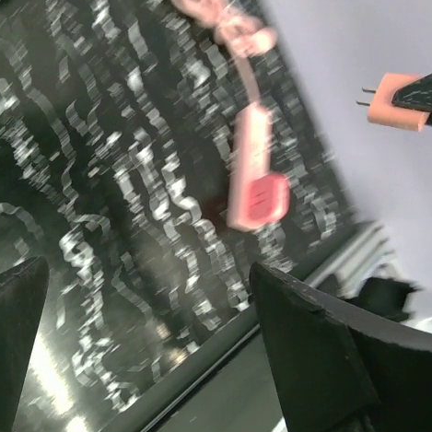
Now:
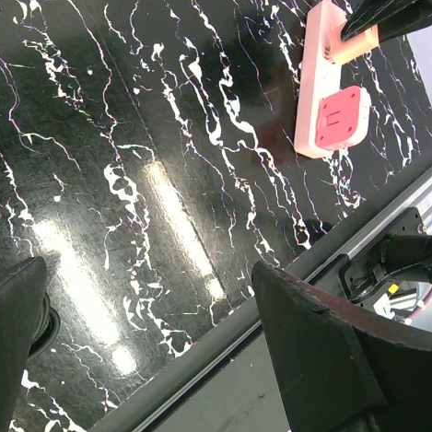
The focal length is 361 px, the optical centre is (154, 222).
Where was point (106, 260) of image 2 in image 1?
[57, 320]
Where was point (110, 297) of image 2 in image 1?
[59, 354]
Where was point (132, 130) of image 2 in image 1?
[89, 204]
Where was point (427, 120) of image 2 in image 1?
[340, 201]
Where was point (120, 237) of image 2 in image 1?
[71, 299]
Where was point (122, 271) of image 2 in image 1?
[72, 330]
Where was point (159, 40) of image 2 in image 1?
[118, 129]
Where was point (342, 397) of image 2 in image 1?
on the gripper
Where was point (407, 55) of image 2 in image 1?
[320, 149]
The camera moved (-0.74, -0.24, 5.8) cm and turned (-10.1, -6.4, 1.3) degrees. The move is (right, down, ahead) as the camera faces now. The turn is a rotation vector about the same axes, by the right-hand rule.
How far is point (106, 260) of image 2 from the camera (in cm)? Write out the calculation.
Match in image 1: (57, 320)
Lens distortion: small
Corrected for the turn = (57, 320) rotated by (10.1, 6.4, -1.3) degrees = (103, 254)
Parallax in y = 254 − 260 = -6 px, too small to triangulate
Depth by eye ≈ 33.7 cm
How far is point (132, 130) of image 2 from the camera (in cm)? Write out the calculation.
Match in image 1: (89, 204)
Lens distortion: small
Corrected for the turn = (89, 204) rotated by (10.1, 6.4, -1.3) degrees = (128, 141)
Parallax in y = 141 − 130 = 11 px
Pixels from centre = 141 − 222 = -81 px
Depth = (focal length × move down − pixels from centre × move ahead) / parallax = (361 × (-0.24) − (-81) × 5.8) / 11 = (-86.64 − (-469.8)) / 11 = 383.16 / 11 = 34.8 cm
